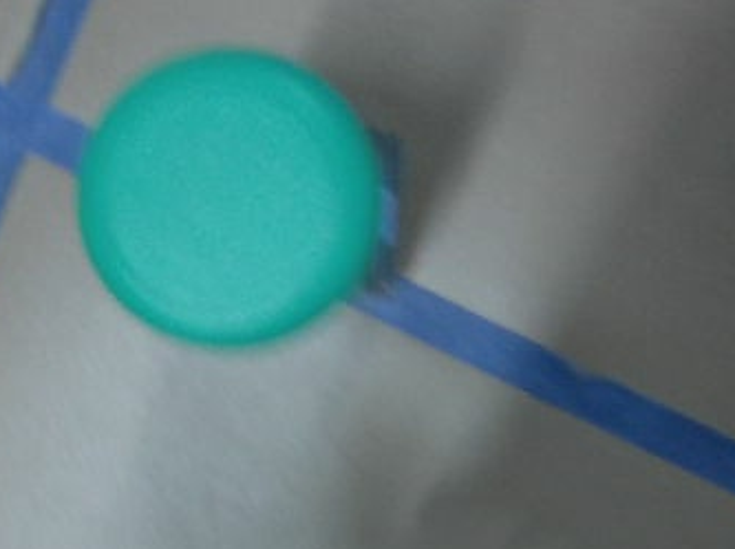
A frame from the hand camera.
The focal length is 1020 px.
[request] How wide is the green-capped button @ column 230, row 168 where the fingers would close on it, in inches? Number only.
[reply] 1.5
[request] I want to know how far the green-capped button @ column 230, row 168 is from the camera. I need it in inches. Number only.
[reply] 5.0
